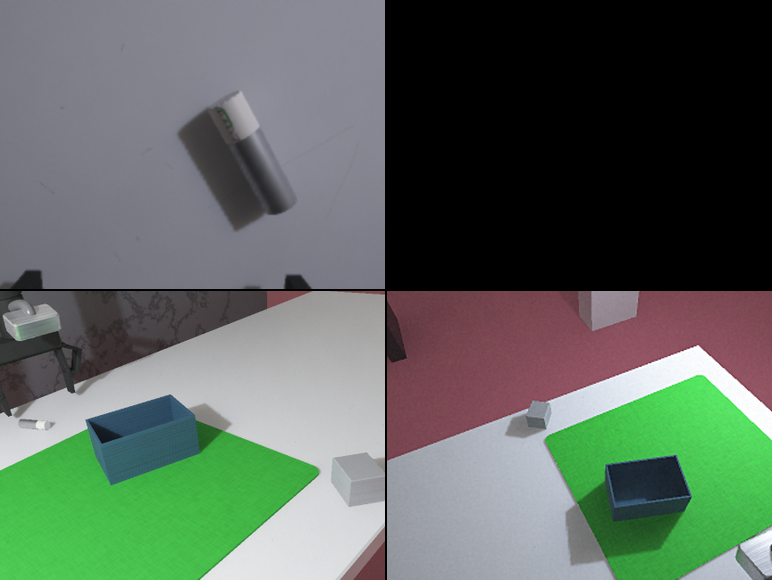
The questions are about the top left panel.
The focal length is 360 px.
The battery at <252, 153> — depth?
roughly 13.7cm
Pixel <116, 142> — depth?
roughly 14.7cm
Pixel <320, 176> — depth?
roughly 15.6cm
